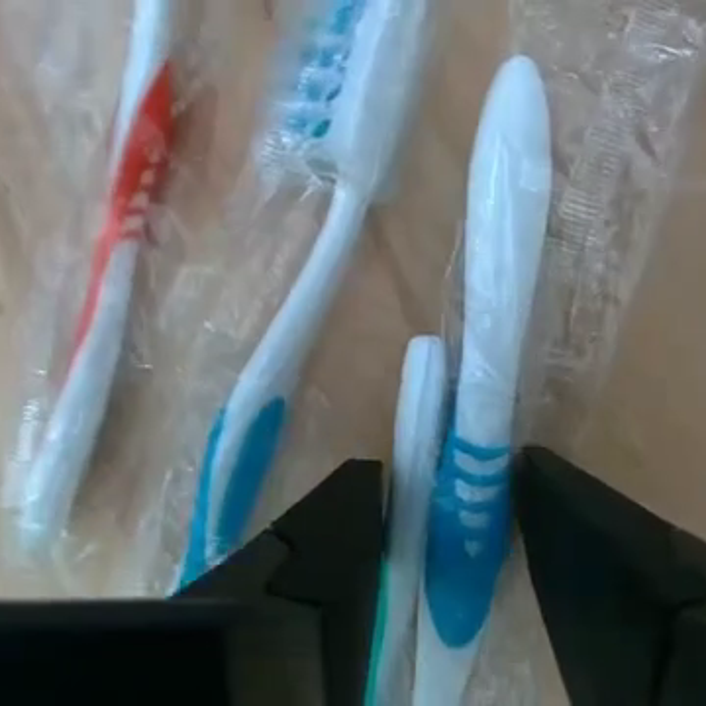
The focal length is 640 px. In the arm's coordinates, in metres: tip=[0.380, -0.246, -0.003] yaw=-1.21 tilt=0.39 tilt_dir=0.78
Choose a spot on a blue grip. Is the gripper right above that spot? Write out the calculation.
Blue grip: at (255, 455)
Where the gripper would land: (448, 471)
Error right in the image ≈ -0.033 m
Error up in the image ≈ 0.003 m
Image right, in the arm's axes = (cos(yaw), sin(yaw)) = (cos(-1.21), sin(-1.21)) = (0.353, -0.936)
Image up, in the arm's axes = (-sin(yaw), cos(yaw)) = (0.936, 0.353)
Move = error right * image right + error up * image up = -0.033 * (0.353, -0.936) + 0.003 * (0.936, 0.353) = (-0.009, 0.032) m
New position = tip + move = (0.380, -0.246) + (-0.009, 0.032) = (0.371, -0.214) m
Length of the move = sqrt((-0.009)^2 + 0.032^2) = 0.033 m
Lined up (within 0.02 m)? 0.033 >= 0.02, so no
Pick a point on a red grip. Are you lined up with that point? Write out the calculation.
Red grip: at (140, 157)
Where the gripper would land: (448, 471)
Error right in the image ≈ -0.056 m
Error up in the image ≈ 0.056 m
Image right, in the arm's axes = (cos(yaw), sin(yaw)) = (cos(-1.21), sin(-1.21)) = (0.353, -0.936)
Image up, in the arm's axes = (-sin(yaw), cos(yaw)) = (0.936, 0.353)
Move = error right * image right + error up * image up = -0.056 * (0.353, -0.936) + 0.056 * (0.936, 0.353) = (0.033, 0.072) m
New position = tip + move = (0.380, -0.246) + (0.033, 0.072) = (0.413, -0.174) m
Length of the move = sqrt(0.033^2 + 0.072^2) = 0.079 m
Lined up (within 0.02 m)? 0.079 >= 0.02, so no
